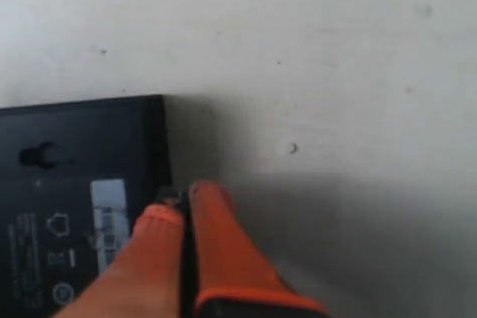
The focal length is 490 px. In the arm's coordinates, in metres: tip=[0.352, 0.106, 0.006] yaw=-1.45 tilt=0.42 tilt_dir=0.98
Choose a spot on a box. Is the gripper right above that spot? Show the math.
Box: pixel (62, 201)
Going straight down, the gripper lands at: (215, 193)
Error right in the image ≈ -0.032 m
Error up in the image ≈ 0.003 m
Image right, in the arm's axes = (cos(yaw), sin(yaw)) = (cos(-1.45), sin(-1.45)) = (0.121, -0.993)
Image up, in the arm's axes = (-sin(yaw), cos(yaw)) = (0.993, 0.121)
Move = error right × image right + error up × image up = -0.032 × (0.121, -0.993) + 0.003 × (0.993, 0.121) = (-0.001, 0.032) m
Goal = tip + move = (0.352, 0.106) + (-0.001, 0.032) = (0.351, 0.138) m
Distance to move = √((-0.001)² + 0.032²) = 0.032 m
Lined up (within 0.02 m)? 0.032 ≥ 0.02, so no
